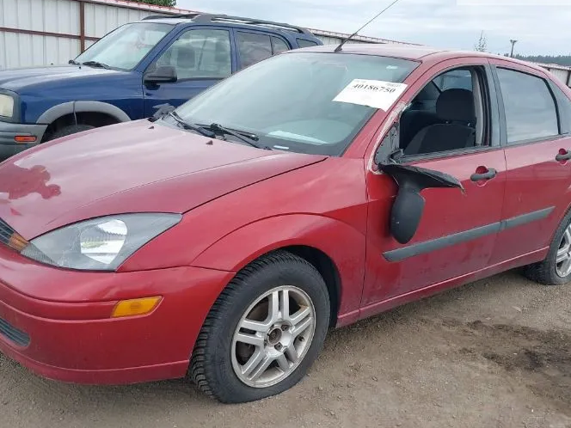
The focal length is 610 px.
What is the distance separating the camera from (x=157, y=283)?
2317 mm

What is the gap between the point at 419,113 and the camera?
3.87 m

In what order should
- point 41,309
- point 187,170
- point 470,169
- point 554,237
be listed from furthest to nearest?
point 554,237 > point 470,169 > point 187,170 > point 41,309

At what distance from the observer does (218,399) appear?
2.69 metres

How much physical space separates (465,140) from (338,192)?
114 cm

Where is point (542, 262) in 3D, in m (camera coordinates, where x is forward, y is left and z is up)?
(4.53, -1.91, -0.36)

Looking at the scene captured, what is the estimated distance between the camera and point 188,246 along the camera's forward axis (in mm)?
2382

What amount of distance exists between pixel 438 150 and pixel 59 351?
2.22 m

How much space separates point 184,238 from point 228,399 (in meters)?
0.80

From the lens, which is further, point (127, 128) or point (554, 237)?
point (554, 237)

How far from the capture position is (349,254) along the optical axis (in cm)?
292

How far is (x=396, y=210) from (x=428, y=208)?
1.05 ft

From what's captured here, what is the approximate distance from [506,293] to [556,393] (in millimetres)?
1432

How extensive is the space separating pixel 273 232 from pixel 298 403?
33.1 inches

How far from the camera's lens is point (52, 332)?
89.4 inches

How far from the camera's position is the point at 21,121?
5430 mm

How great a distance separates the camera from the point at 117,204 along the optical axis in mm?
2468

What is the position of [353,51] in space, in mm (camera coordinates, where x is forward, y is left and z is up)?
(3778, -414, 997)

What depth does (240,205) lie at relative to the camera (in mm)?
2542

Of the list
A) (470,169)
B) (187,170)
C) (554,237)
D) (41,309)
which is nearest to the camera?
(41,309)

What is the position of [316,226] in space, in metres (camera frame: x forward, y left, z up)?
(2.75, -0.14, -0.06)

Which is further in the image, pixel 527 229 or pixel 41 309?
pixel 527 229

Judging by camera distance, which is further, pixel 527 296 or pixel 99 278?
pixel 527 296
